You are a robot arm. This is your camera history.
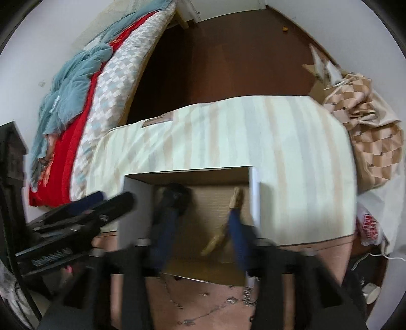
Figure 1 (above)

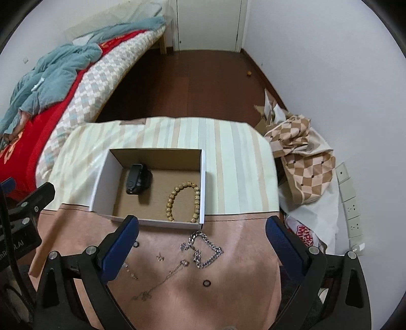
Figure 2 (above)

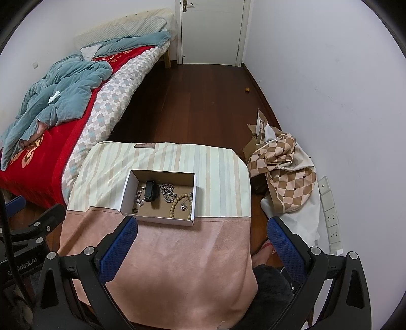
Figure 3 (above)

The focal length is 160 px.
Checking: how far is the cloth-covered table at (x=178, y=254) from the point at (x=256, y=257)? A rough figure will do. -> Measured point to point, the cloth-covered table at (x=178, y=254) and the point at (x=256, y=257) are 0.51 meters apart.
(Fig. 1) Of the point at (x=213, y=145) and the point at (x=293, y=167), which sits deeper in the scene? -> Of the point at (x=213, y=145) and the point at (x=293, y=167), the one sitting further away is the point at (x=213, y=145).
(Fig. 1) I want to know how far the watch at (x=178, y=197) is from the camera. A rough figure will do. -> In camera coordinates, the watch at (x=178, y=197) has a depth of 0.21 meters.
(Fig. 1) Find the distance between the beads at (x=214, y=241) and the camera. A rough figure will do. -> Looking through the camera, the beads at (x=214, y=241) is about 0.20 meters away.
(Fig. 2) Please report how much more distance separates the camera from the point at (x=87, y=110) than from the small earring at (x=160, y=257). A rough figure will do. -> Compared with the small earring at (x=160, y=257), the point at (x=87, y=110) is farther from the lens by 0.20 meters.
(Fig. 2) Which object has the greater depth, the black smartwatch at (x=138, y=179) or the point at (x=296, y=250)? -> Between the black smartwatch at (x=138, y=179) and the point at (x=296, y=250), the one lying at greater depth is the black smartwatch at (x=138, y=179).
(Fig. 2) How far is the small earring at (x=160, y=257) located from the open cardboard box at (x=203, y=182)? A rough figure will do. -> The small earring at (x=160, y=257) and the open cardboard box at (x=203, y=182) sit about 0.15 meters from each other.
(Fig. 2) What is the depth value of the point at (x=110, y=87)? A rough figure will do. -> From the lens, the point at (x=110, y=87) is about 0.53 meters away.
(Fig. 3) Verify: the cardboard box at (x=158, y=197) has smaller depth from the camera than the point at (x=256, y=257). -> yes
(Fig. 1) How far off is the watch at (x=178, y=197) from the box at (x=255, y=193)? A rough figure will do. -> The box at (x=255, y=193) and the watch at (x=178, y=197) are 0.11 meters apart.
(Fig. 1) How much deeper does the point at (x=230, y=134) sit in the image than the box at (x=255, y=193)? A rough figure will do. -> Taking the box at (x=255, y=193) as the reference, the point at (x=230, y=134) is farther away by 0.10 meters.
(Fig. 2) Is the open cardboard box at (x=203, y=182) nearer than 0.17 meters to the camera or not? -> no
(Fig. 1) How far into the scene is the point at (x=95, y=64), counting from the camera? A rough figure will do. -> The camera sees the point at (x=95, y=64) at a depth of 0.48 meters.
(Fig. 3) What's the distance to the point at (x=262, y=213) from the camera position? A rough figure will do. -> From where the picture was taken, the point at (x=262, y=213) is about 0.85 meters away.
